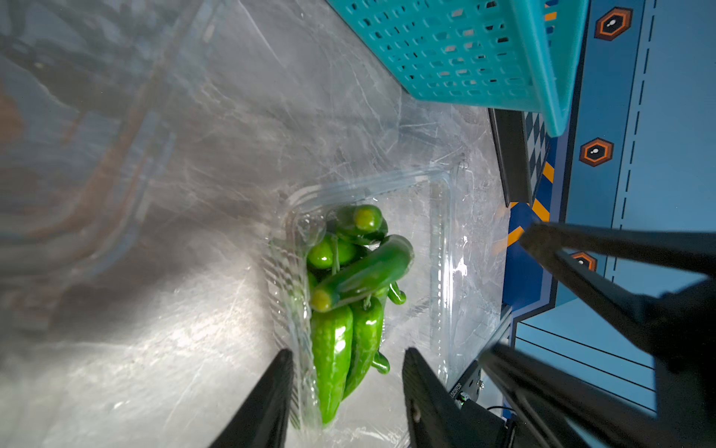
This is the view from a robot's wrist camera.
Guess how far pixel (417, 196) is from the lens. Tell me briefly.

Approximately 9.6in.

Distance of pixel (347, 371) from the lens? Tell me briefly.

It's about 5.8in away.

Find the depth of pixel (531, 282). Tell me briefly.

I'd estimate 21.3in.

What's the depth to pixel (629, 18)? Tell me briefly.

16.3in or so.

